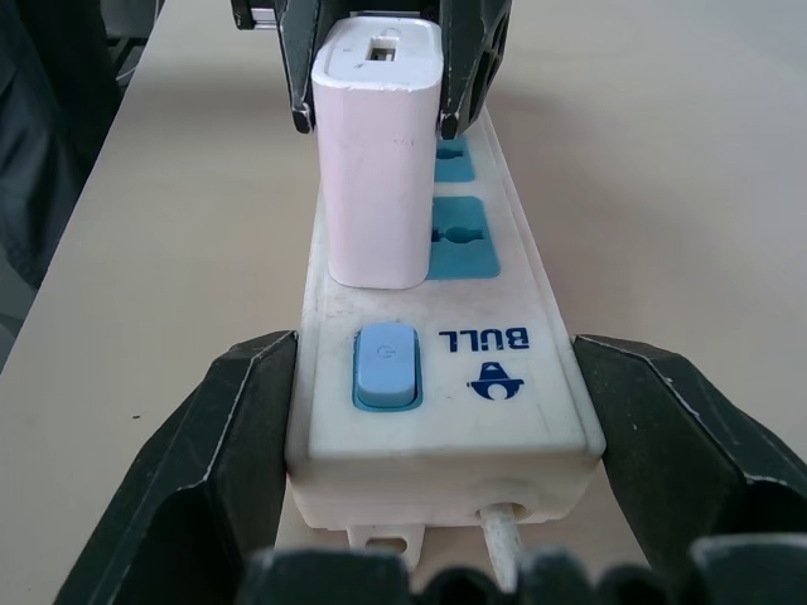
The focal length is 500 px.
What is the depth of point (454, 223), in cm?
12.6
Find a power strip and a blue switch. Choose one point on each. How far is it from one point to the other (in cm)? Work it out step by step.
Power strip: at (502, 427), depth ~ 8.6 cm
Blue switch: at (385, 381), depth ~ 9.0 cm
Offset across the image ~ 2.2 cm
Depth offset = 9.0 - 8.6 = 0.4 cm
Straight-line distance = sqrt(offset across the image**2 + depth offset**2) = sqrt(2.2**2 + 0.4**2) = 2.2 cm
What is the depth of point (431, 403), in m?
0.090
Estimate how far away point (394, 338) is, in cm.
9.7
